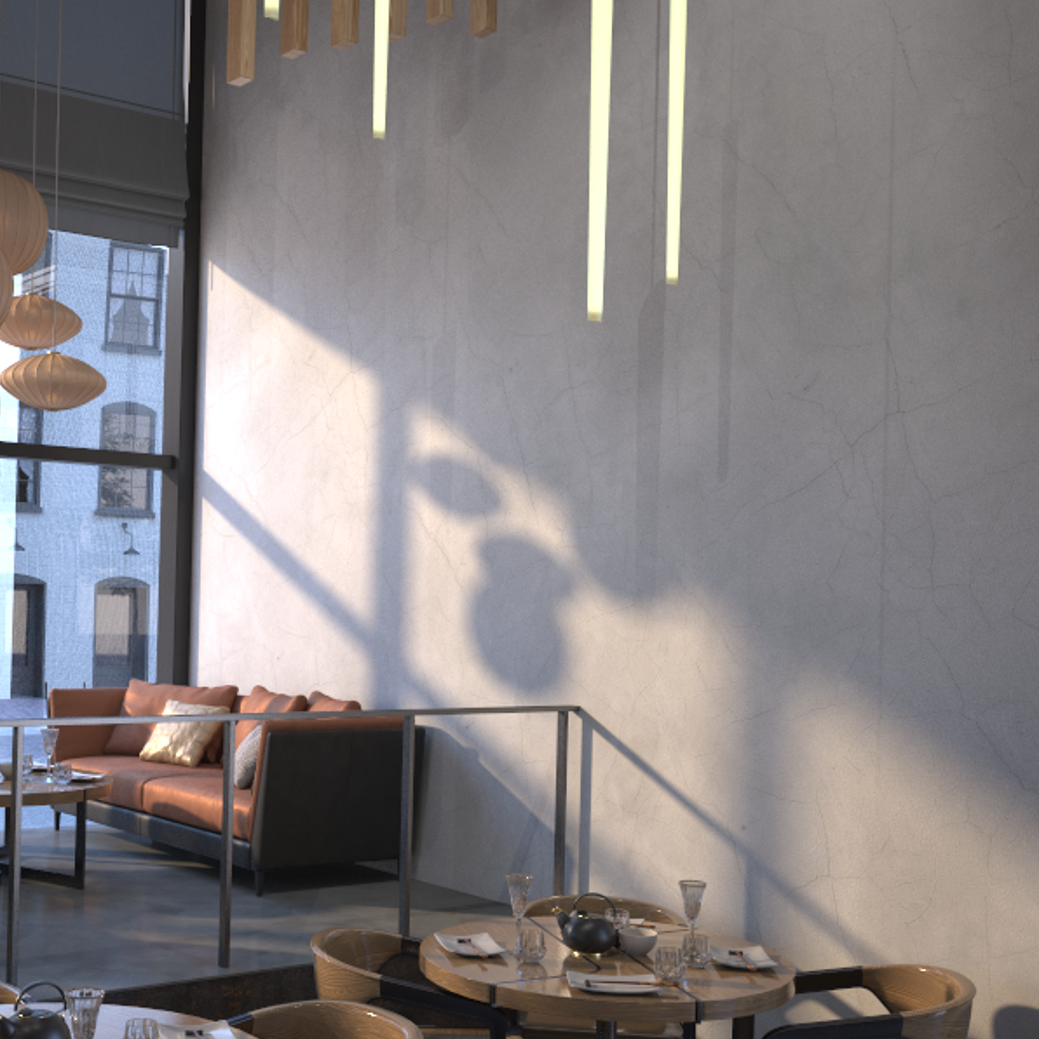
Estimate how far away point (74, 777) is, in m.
6.787
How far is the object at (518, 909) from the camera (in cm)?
459.5
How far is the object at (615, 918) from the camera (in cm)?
499.1
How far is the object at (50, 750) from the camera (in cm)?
670.6
